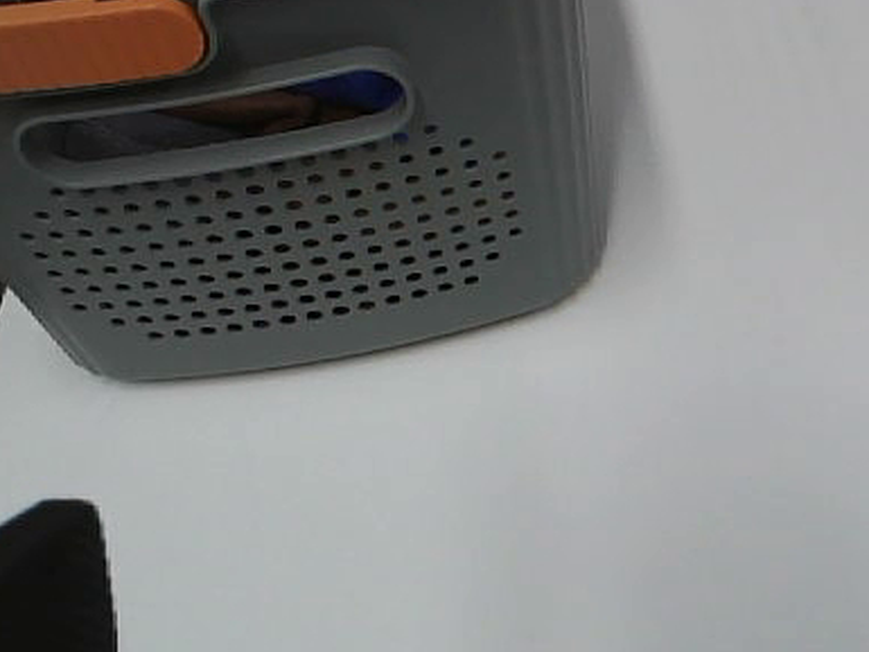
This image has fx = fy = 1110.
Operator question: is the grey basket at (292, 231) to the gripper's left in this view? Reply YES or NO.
YES
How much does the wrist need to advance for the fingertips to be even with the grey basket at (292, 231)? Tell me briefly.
About 26.8 cm, forward only.
